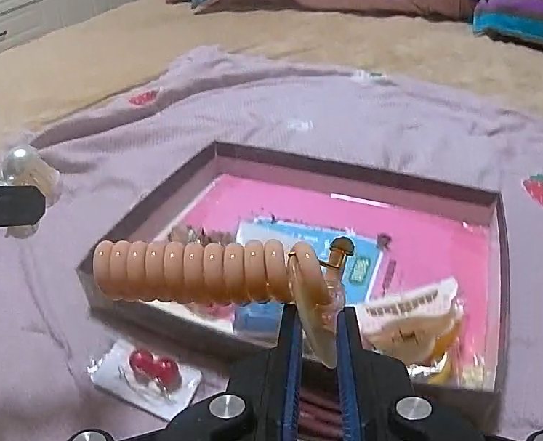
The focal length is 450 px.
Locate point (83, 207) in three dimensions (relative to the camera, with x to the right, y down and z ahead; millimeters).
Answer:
(-201, -13, 449)

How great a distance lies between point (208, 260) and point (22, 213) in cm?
11.5

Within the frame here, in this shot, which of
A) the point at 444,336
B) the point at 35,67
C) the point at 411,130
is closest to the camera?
the point at 444,336

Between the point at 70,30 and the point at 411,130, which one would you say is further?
the point at 70,30

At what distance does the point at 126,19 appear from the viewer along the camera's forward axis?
135.4 cm

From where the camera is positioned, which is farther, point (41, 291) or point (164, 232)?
point (164, 232)

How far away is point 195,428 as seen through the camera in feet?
0.23

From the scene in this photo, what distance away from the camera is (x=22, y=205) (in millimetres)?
185

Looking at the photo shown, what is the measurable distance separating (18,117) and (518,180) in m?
0.80

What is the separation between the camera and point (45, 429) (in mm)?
248

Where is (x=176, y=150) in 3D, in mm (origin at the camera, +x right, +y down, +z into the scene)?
(-115, -83, 522)

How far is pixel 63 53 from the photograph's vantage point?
1056 mm

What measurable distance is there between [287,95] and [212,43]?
459 mm

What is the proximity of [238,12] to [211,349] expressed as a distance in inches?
49.01

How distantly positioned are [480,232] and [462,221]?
0.067 feet

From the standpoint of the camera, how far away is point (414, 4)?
1188mm

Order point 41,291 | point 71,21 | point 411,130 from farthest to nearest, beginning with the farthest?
point 71,21
point 411,130
point 41,291

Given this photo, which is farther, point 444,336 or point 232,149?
point 232,149

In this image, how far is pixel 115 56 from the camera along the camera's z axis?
3.173 feet

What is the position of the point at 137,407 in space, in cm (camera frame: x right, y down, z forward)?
(-8.9, 12.1, 26.3)

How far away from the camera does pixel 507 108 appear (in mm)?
610

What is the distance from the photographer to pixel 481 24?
102.8 cm

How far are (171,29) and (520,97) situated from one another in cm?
93.8
